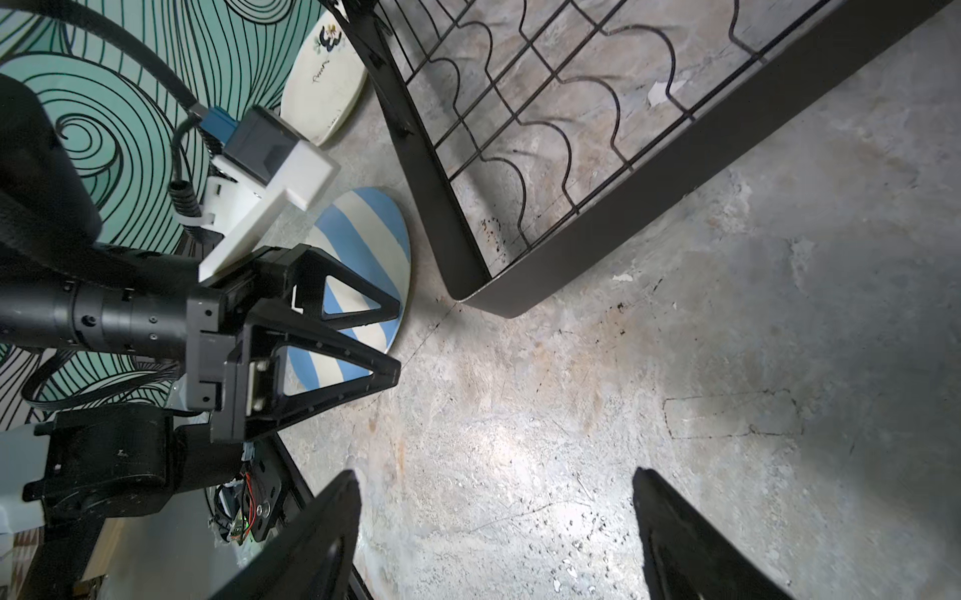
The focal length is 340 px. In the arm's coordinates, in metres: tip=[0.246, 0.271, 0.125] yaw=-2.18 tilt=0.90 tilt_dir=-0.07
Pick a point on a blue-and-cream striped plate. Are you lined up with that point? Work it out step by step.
Blue-and-cream striped plate: pixel (364, 234)
Where the gripper would land if it went straight down: (604, 440)
Offset right in the picture ≈ -0.226 m
Offset up in the picture ≈ 0.173 m
Picture right, in the arm's axes = (cos(yaw), sin(yaw)) = (cos(-2.18), sin(-2.18)) = (-0.572, -0.820)
Picture up, in the arm's axes = (-sin(yaw), cos(yaw)) = (0.820, -0.572)
Move = offset right × picture right + offset up × picture up = -0.226 × (-0.572, -0.820) + 0.173 × (0.820, -0.572) = (0.271, 0.086) m
Goal = tip + move = (0.246, 0.271) + (0.271, 0.086) = (0.517, 0.357) m
Length of the move = √(0.271² + 0.086²) = 0.284 m
Lined up (within 0.02 m)? 0.284 ≥ 0.02, so no
